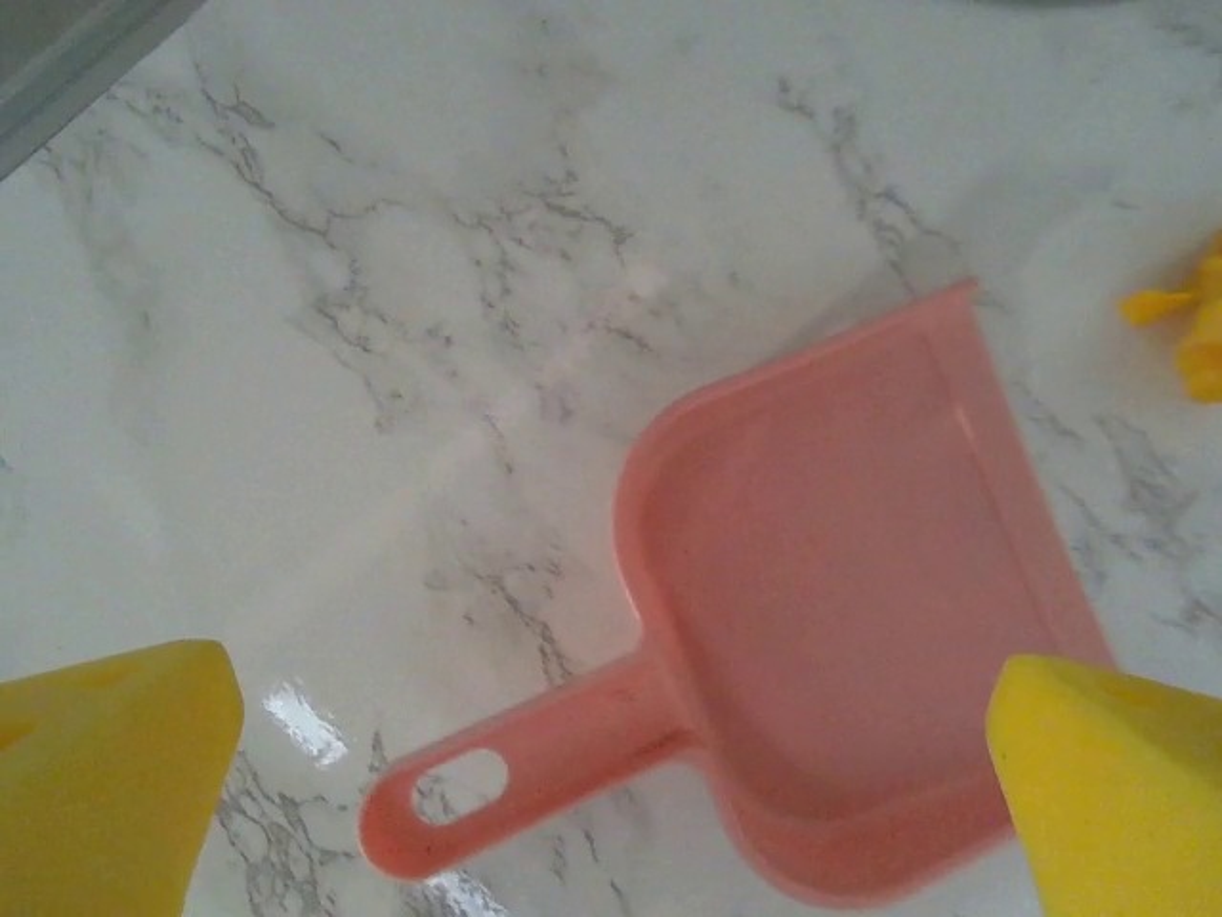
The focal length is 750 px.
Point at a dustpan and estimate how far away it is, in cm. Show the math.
Position in the image: (858, 631)
Opposite edges: (360, 822), (1059, 537)
Size in the image = √((1059 - 360)² + (822 - 537)²) = 755 px
Real size ≈ 20.5 cm
Depth = focal length × real size / size in the image = 750 × 20.5 / 755 = 20.4 cm
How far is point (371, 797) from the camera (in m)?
0.169
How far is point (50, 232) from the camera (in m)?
0.223
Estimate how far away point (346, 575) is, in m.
0.217
